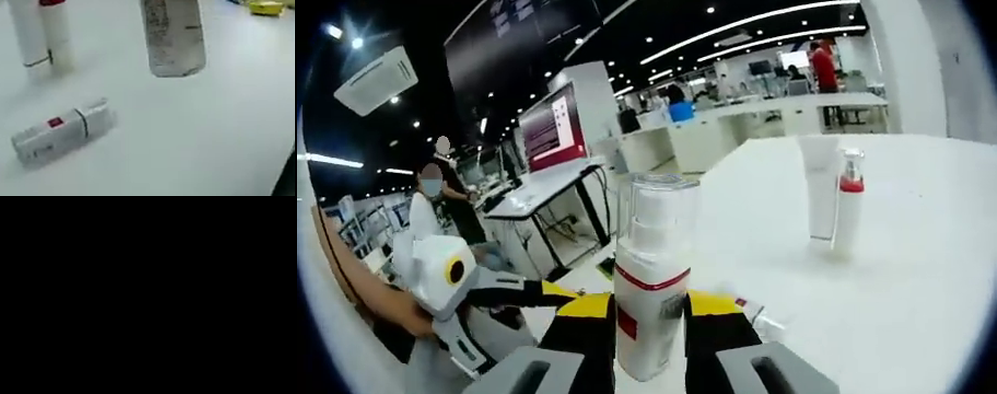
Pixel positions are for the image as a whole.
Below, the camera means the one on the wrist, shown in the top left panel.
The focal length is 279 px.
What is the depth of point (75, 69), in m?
0.47
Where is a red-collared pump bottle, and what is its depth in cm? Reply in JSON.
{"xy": [57, 21], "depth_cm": 40.1}
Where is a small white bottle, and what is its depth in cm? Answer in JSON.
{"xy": [62, 136], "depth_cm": 29.4}
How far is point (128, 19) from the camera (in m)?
0.71
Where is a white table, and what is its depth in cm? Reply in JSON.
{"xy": [212, 153], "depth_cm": 28.3}
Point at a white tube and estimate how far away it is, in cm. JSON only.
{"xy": [31, 21], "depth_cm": 38.2}
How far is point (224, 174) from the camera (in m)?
0.26
